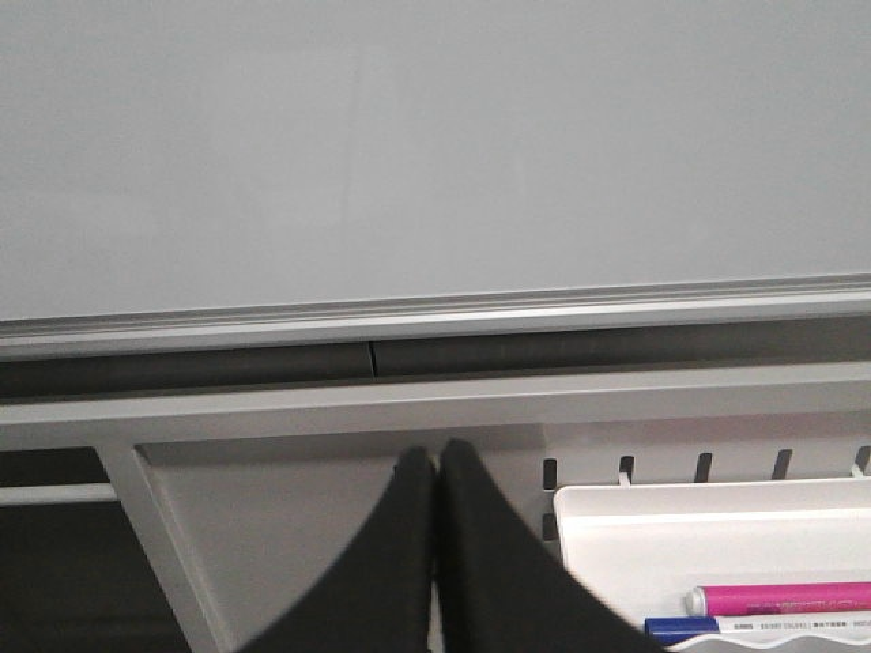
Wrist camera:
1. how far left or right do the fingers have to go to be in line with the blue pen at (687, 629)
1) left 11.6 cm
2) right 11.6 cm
2
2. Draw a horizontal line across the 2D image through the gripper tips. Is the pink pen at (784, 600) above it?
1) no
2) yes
1
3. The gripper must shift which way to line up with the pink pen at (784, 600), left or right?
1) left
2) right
2
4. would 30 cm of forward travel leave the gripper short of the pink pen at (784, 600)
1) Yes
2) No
2
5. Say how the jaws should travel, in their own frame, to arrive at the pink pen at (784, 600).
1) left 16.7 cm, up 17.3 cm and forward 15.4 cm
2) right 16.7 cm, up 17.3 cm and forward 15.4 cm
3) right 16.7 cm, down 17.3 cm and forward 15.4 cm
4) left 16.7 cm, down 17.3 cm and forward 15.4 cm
3
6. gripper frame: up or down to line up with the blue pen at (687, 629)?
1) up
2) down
2
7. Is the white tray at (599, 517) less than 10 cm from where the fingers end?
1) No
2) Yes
1
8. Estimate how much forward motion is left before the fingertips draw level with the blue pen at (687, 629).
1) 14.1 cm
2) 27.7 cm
1
